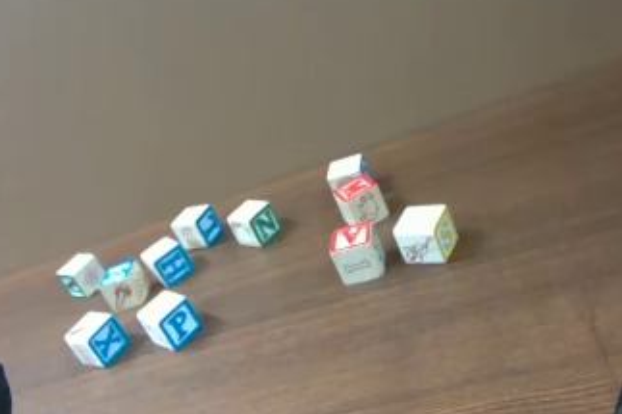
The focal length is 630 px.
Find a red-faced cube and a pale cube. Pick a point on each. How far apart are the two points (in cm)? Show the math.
Red-faced cube: pixel (359, 197), depth ≈ 49.0 cm
Pale cube: pixel (359, 253), depth ≈ 42.9 cm
Offset across the image ≈ 3.7 cm
Depth offset = 49.0 - 42.9 = 6.1 cm
Total distance = √(offset across the image² + depth offset²) = √(3.7² + 6.1²) = 7.1 cm
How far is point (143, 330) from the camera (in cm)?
50.2
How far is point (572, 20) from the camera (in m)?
0.562
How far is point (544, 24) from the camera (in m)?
0.566
